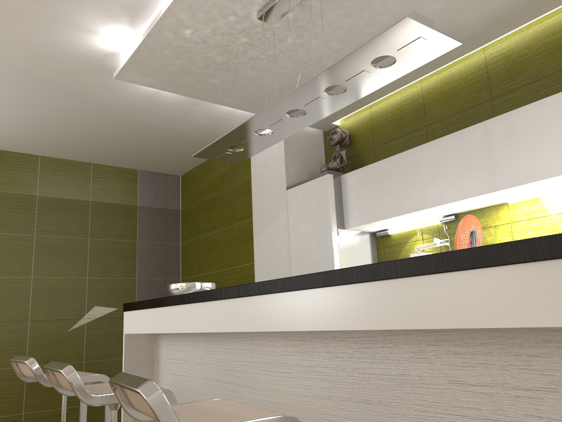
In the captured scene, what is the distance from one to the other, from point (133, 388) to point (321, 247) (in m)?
2.65

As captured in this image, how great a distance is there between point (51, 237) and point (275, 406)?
12.1 feet

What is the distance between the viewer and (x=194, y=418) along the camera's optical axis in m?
1.26

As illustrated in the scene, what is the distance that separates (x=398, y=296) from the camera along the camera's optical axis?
139 centimetres

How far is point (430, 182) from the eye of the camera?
3127mm

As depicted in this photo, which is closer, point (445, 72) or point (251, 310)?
point (251, 310)

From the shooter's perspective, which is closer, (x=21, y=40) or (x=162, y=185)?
(x=21, y=40)

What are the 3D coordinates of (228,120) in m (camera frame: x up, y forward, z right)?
(0.81, 4.39, -0.47)

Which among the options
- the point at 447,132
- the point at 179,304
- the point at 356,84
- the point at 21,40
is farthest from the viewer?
the point at 447,132

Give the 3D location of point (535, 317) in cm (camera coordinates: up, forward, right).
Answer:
(-24, 107, 56)

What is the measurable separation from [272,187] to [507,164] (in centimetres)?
210

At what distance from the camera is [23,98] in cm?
379

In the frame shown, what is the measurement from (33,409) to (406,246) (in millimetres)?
3731

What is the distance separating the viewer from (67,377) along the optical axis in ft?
5.77

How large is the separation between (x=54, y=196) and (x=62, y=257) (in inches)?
25.2

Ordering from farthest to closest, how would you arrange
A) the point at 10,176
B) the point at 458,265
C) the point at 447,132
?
the point at 10,176 > the point at 447,132 > the point at 458,265

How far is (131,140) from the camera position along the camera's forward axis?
15.6 feet

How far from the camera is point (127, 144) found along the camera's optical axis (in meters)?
4.84

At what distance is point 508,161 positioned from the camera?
272 centimetres

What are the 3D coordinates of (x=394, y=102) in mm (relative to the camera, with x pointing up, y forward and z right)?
(864, 3881, 908)

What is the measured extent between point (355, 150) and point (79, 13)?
2.36 meters

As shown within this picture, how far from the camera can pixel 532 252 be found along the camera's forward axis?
3.57ft

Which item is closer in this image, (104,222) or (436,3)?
(436,3)
